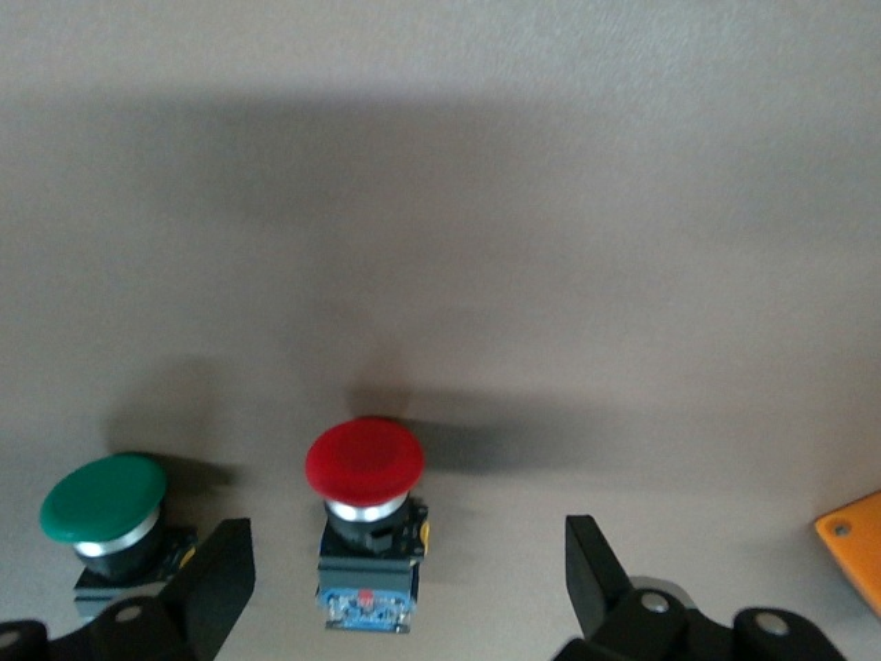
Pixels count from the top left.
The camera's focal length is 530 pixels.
How far ahead of the fingertips is the red button, measured along the gripper's pointing direction? Use a full sentence.
Answer: Moving straight along its axis, the tool tip reaches the level of the red button after 1.3 cm.
Homework: in the wrist camera image, how far above or below the gripper axis is the red button? Use a full sentence.
Answer: In the wrist camera image, the vertical offset of the red button from the gripper's pointing line is 1.6 cm up.
gripper to the red button: go left or go right? Use a full sentence.
Answer: To reach the red button, the hand has to go left.
